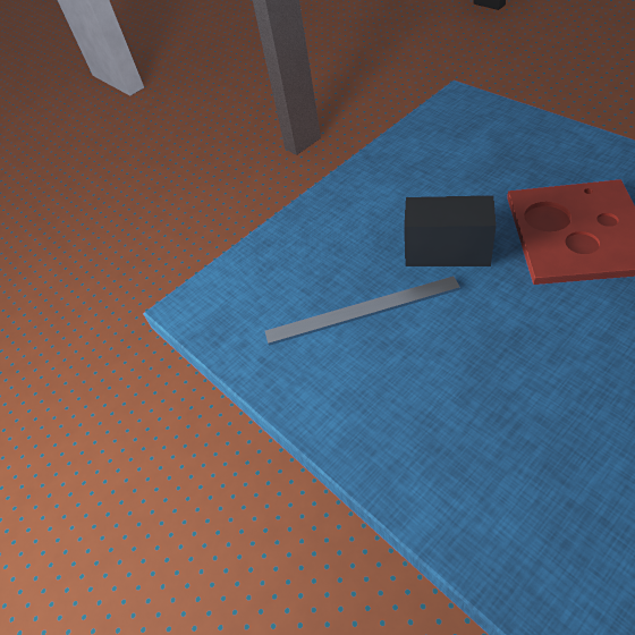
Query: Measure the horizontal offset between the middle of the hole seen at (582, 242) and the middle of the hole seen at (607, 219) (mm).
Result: ~44 mm
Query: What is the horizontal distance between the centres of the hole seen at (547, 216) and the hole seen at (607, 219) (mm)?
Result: ~57 mm
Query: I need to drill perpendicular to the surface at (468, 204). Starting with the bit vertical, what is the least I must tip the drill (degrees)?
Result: ~0°
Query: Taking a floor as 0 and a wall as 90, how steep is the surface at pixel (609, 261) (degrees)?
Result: ~0°
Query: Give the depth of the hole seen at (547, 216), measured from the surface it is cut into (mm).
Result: ~7 mm
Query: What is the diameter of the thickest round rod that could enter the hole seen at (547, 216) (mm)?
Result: ~47 mm
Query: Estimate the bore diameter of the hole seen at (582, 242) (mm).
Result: ~32 mm
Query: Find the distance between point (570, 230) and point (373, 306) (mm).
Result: ~217 mm
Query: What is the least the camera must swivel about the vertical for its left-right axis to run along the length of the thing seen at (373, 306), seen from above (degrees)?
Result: ~14°
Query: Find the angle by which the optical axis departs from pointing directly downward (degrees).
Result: ~40°
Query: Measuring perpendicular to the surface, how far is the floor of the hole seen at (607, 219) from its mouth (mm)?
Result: ~4 mm
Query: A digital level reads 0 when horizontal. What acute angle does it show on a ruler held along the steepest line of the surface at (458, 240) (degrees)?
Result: ~90°
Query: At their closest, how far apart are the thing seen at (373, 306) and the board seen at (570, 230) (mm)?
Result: ~70 mm
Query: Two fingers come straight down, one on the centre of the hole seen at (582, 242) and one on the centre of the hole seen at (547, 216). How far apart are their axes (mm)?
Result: ~49 mm
